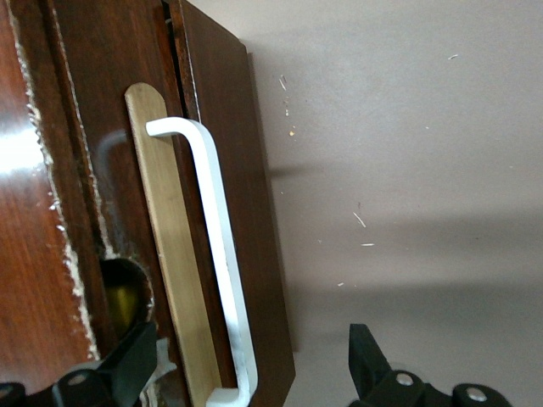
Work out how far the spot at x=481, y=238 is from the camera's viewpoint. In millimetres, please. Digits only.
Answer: 266
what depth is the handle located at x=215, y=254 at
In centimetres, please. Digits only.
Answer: 17.6
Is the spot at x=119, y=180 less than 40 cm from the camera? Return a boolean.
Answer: True
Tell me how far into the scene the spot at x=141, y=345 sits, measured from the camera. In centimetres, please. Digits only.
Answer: 13.5
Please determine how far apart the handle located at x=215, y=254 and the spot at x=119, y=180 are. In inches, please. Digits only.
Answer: 2.4
